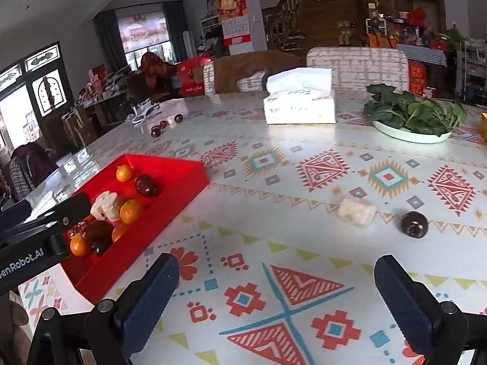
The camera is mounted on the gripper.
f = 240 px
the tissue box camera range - 42.7 cm.
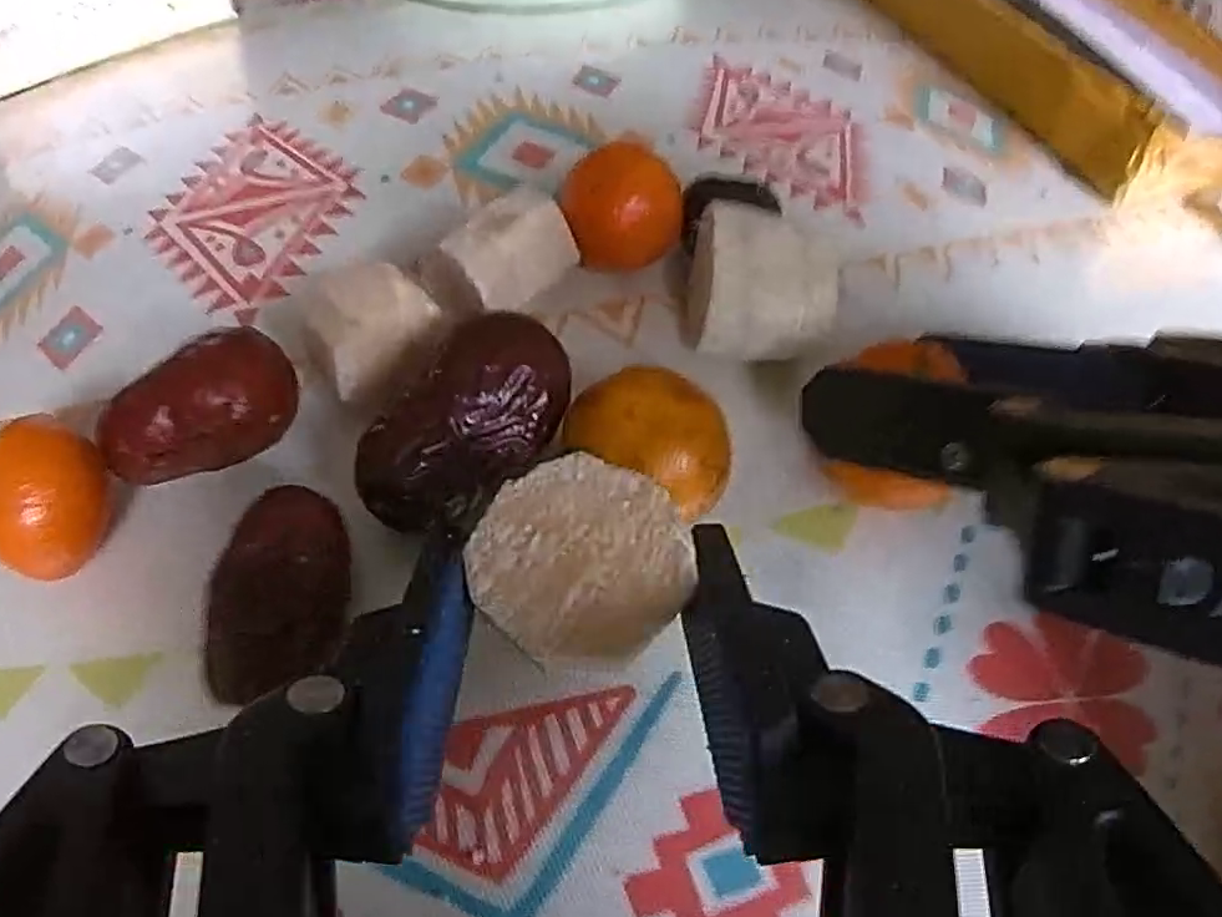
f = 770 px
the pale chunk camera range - 10.5 cm.
